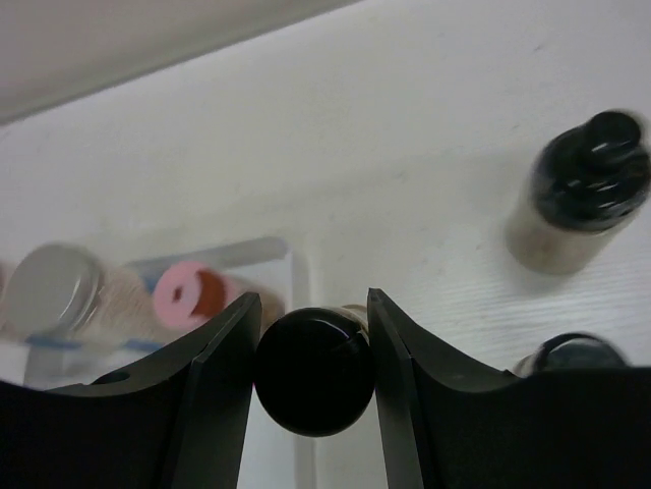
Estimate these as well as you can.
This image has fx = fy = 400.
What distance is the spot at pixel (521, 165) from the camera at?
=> ~0.340 m
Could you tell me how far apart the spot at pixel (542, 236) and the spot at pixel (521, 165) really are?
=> ~0.109 m
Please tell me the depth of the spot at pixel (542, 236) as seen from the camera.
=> ~0.255 m
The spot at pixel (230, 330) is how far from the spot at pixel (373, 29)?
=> ~0.437 m
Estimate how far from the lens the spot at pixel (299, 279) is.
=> ~0.346 m
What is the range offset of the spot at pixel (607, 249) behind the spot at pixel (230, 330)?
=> ~0.194 m
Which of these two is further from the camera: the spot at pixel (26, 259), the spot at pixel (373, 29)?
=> the spot at pixel (373, 29)
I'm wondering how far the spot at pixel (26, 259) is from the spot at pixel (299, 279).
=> ~0.193 m
